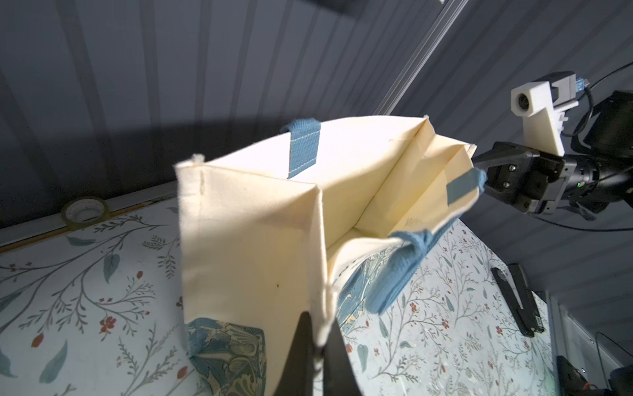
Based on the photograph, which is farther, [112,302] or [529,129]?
[529,129]

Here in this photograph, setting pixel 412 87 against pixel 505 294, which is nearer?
pixel 505 294

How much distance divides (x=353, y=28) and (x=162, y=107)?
356 mm

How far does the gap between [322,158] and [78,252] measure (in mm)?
306

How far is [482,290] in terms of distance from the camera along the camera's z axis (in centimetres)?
54.0

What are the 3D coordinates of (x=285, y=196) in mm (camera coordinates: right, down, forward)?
(-16, 0, 111)

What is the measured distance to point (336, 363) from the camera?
67 mm

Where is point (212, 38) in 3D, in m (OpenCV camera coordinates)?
(-0.126, -0.180, 0.269)

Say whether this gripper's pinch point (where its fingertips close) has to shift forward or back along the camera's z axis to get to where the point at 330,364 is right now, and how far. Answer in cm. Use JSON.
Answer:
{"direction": "back", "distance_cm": 2.8}

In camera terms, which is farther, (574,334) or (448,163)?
(574,334)

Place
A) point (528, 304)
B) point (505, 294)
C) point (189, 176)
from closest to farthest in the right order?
point (189, 176)
point (528, 304)
point (505, 294)

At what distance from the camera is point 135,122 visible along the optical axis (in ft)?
0.914

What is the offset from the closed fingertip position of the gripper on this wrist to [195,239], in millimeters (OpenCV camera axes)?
(-68, -28, 29)

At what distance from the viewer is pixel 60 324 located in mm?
222

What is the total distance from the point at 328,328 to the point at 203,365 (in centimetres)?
24.3

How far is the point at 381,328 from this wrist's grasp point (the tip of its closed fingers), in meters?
0.333

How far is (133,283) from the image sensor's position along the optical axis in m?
0.265

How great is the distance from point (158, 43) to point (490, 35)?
2.459ft

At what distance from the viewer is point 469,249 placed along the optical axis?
2.041 feet

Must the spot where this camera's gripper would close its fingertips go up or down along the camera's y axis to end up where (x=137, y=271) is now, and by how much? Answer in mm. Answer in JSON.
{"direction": "down", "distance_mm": 35}

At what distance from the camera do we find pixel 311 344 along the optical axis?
3.01 inches

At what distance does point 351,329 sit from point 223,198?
1.054 feet

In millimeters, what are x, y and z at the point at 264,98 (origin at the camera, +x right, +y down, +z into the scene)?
(-92, -164, 397)

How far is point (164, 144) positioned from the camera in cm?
32.6

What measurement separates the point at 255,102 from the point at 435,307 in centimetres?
50.6

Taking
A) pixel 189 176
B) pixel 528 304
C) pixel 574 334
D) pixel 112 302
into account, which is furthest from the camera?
pixel 574 334

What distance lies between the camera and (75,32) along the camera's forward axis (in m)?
0.192
